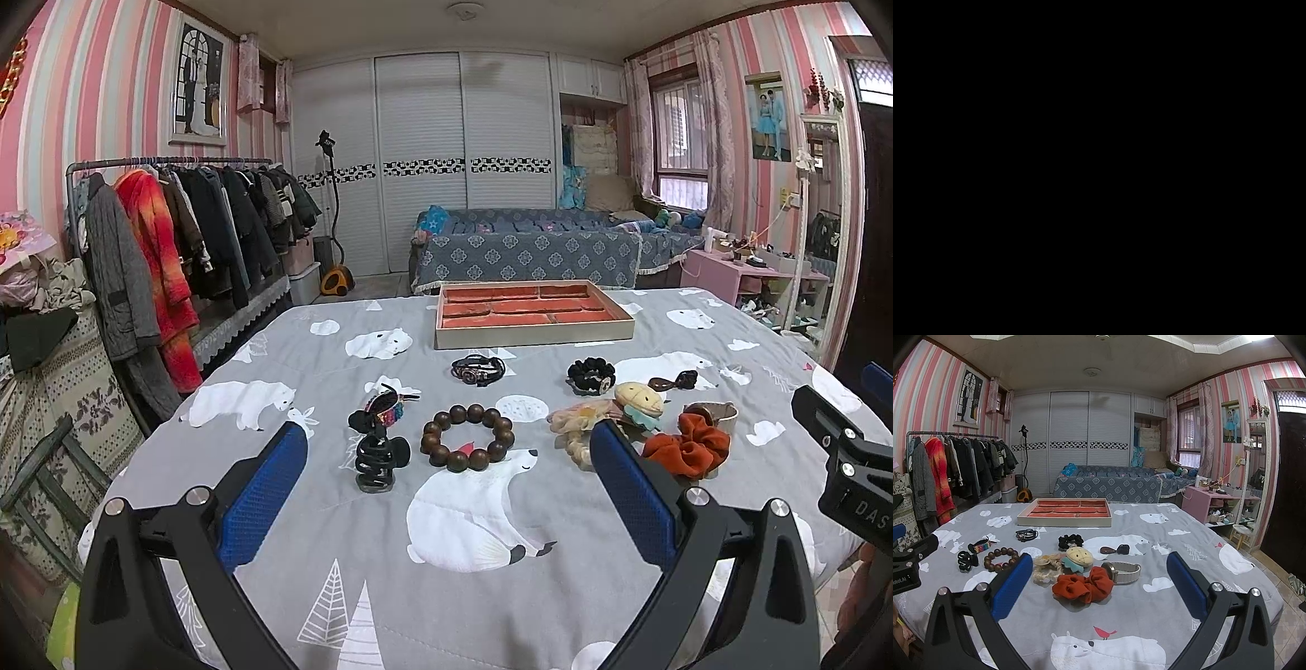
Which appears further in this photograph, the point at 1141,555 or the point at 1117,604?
the point at 1141,555

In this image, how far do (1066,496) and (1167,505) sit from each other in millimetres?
1295

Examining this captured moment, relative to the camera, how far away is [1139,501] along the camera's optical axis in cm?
195.4

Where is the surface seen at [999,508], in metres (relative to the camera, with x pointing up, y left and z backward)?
(-0.027, 0.474, -0.666)

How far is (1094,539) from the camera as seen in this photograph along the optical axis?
0.46 m

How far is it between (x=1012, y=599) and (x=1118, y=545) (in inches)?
14.61

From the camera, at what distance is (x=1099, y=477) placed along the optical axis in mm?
1828

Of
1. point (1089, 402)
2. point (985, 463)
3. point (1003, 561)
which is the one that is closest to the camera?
point (1003, 561)

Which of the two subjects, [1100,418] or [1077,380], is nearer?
[1077,380]

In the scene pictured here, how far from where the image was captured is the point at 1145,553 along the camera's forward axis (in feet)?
1.25

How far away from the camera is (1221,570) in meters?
0.27

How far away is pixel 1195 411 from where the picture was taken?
8.573 ft

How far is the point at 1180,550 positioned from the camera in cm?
37.8

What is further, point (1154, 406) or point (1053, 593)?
point (1154, 406)

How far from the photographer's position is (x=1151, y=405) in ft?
11.19

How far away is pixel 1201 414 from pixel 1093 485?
2284 mm

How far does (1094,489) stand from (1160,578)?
1605mm

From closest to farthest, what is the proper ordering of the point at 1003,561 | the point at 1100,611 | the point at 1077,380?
the point at 1100,611 → the point at 1003,561 → the point at 1077,380

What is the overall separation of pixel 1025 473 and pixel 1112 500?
2612mm

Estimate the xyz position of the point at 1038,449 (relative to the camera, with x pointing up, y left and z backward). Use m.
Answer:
(1.270, 1.435, -3.491)

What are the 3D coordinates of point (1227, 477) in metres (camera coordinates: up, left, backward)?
(0.390, -1.964, -1.906)

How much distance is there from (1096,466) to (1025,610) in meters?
3.57

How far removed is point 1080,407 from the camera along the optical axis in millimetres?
3311
